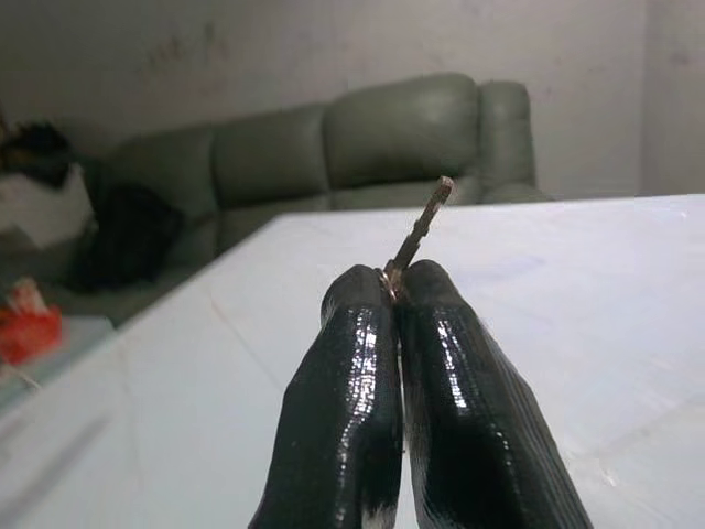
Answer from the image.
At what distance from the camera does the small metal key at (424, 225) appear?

12.3 centimeters

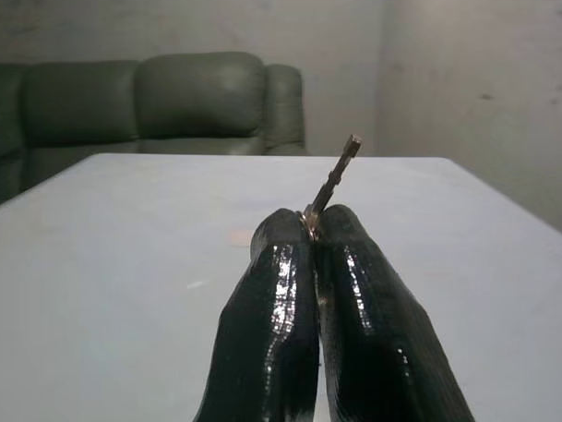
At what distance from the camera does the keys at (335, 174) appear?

12.3 centimeters

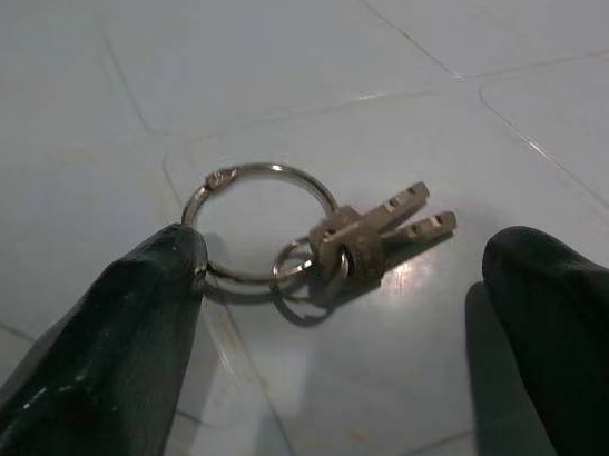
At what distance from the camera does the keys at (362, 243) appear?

10.8 centimeters

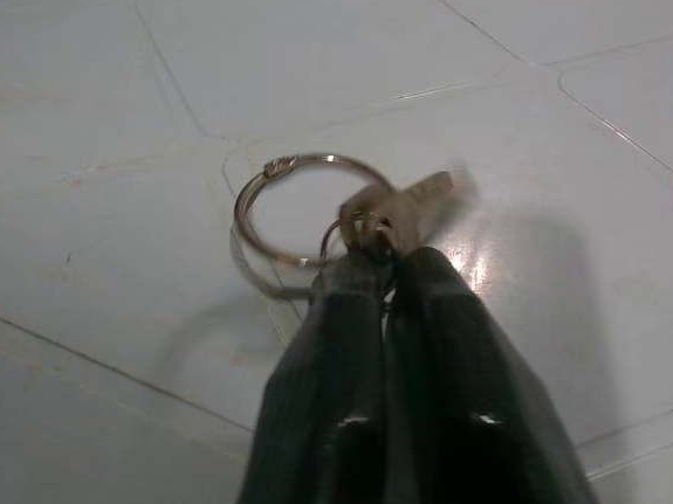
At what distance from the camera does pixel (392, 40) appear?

17.4 centimeters

